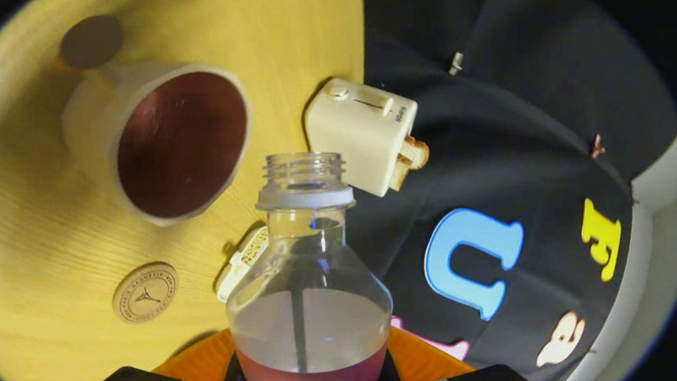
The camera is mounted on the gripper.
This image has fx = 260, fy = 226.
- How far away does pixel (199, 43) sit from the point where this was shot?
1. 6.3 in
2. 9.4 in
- 1. 6.3 in
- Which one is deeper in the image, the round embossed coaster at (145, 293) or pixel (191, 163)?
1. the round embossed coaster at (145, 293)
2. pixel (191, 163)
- 1. the round embossed coaster at (145, 293)
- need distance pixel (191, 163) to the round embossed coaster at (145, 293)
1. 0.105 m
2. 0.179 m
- 2. 0.179 m
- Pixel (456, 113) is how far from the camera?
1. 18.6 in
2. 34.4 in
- 2. 34.4 in
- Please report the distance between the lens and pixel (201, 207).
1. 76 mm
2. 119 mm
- 2. 119 mm
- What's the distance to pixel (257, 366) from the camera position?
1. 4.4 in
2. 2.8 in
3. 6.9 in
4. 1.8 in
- 2. 2.8 in
